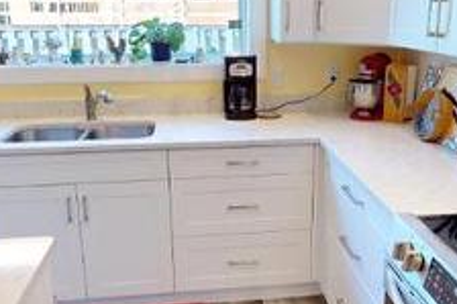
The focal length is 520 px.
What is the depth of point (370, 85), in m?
2.824
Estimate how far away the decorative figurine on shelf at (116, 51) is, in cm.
284.8
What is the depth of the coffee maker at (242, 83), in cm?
277.1
